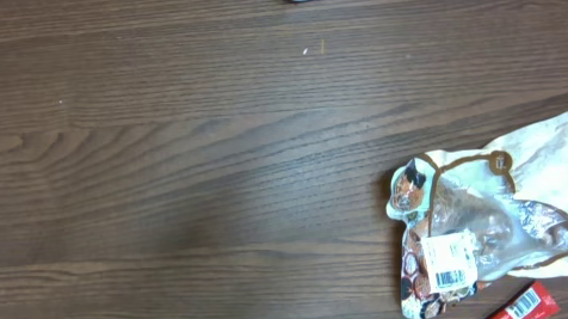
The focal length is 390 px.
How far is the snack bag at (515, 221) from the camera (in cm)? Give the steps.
True span ≈ 13.3 cm
Opposite edges: (498, 137), (527, 277)
Span in pixels = √((527 - 498)² + (277 - 137)²) = 143 px
Distance = focal length · true span / span in pixels = 390 · 13.3 / 143 = 36.3 cm
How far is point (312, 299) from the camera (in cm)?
36.8
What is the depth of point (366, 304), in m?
0.368
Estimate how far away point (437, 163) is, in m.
0.340
